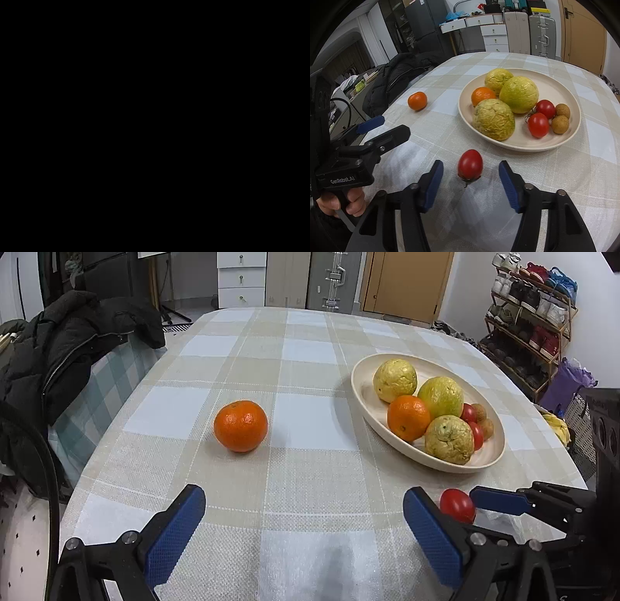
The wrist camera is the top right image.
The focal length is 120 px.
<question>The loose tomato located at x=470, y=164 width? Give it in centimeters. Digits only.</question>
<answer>2.7</answer>
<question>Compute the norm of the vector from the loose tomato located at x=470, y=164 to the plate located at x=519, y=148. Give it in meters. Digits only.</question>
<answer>0.053</answer>
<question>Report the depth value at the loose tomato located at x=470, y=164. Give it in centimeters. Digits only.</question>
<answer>11.9</answer>
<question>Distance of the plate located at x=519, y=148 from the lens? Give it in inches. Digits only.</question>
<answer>4.5</answer>
